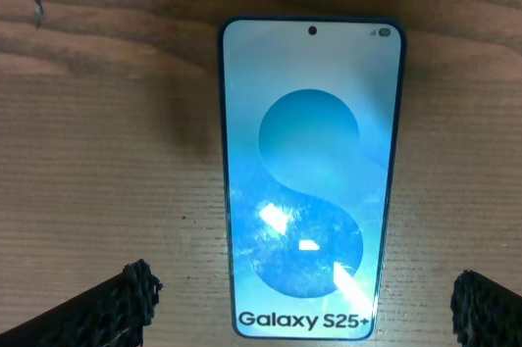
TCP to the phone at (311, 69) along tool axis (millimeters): 66
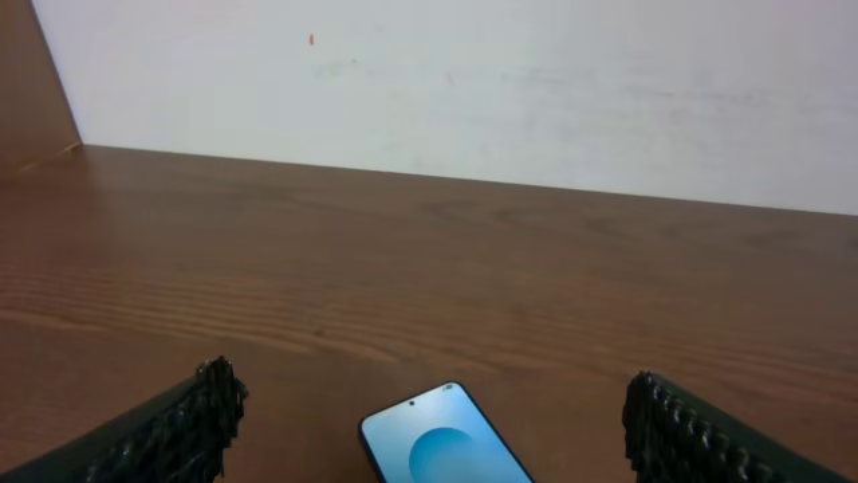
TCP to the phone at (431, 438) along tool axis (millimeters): 112
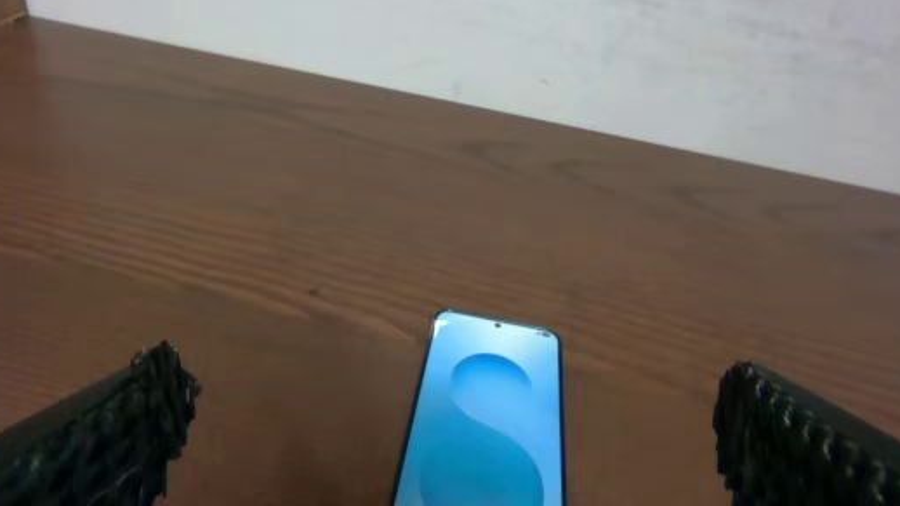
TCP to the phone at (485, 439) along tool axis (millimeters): 119
